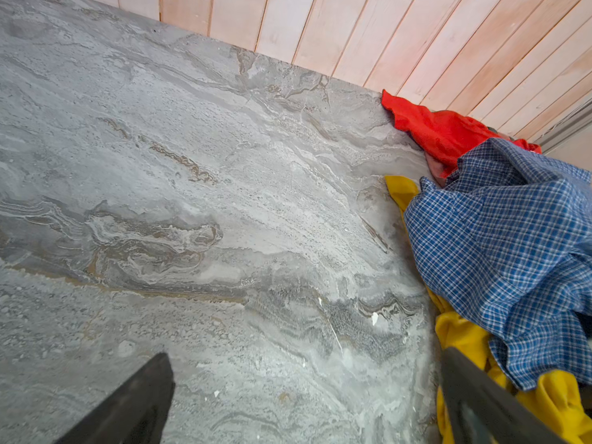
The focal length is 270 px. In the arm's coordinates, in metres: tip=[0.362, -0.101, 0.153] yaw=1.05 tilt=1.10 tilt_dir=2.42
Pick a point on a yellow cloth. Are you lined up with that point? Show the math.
Yellow cloth: pixel (552, 401)
Spot straight below the gripper: (234, 389)
Offset right in the image ≈ 0.272 m
Offset up in the image ≈ -0.009 m
Image right, in the arm's axes = (cos(yaw), sin(yaw)) = (cos(1.05), sin(1.05)) = (0.498, 0.867)
Image up, in the arm's axes = (-sin(yaw), cos(yaw)) = (-0.867, 0.498)
Move = offset right × image right + offset up × image up = 0.272 × (0.498, 0.867) + (-0.009) × (-0.867, 0.498) = (0.143, 0.231) m
Target = tip + move = (0.362, -0.101) + (0.143, 0.231) = (0.505, 0.130) m
Distance to move = √(0.143² + 0.231²) = 0.272 m
Lined up (within 0.02 m)? 0.272 ≥ 0.02, so no
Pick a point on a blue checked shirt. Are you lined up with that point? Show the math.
Blue checked shirt: pixel (510, 242)
Spot straight below the gripper: (234, 389)
Offset right in the image ≈ 0.219 m
Offset up in the image ≈ 0.103 m
Image right, in the arm's axes = (cos(yaw), sin(yaw)) = (cos(1.05), sin(1.05)) = (0.498, 0.867)
Image up, in the arm's axes = (-sin(yaw), cos(yaw)) = (-0.867, 0.498)
Move = offset right × image right + offset up × image up = 0.219 × (0.498, 0.867) + 0.103 × (-0.867, 0.498) = (0.020, 0.241) m
Target = tip + move = (0.362, -0.101) + (0.020, 0.241) = (0.382, 0.140) m
Distance to move = √(0.020² + 0.241²) = 0.242 m
Lined up (within 0.02 m)? 0.242 ≥ 0.02, so no
